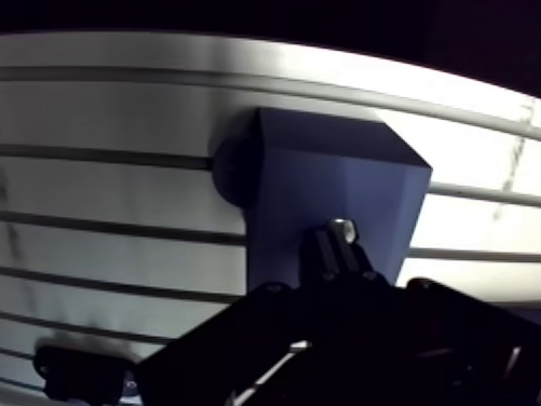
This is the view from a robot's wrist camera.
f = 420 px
Could you estimate how far the blue block located at [329, 173] is from the camera (inches)? Just the number.
Answer:
6.7
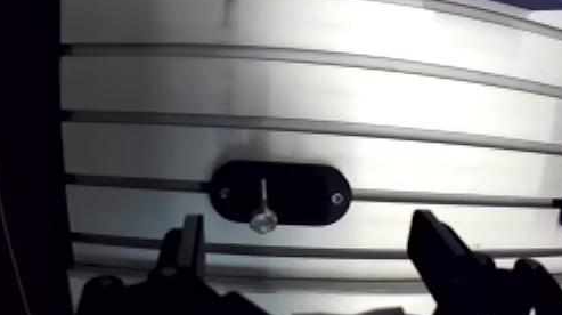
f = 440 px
Could you estimate how far the surface at [86, 102] is from the camera (inches)? Just the number.
Answer:
11.6
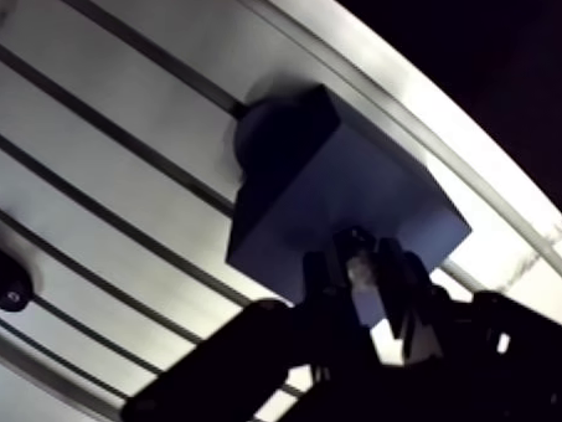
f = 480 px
Could you estimate how far the dark block located at [304, 196] is from the camera (inches)? Just the number.
Answer:
7.0
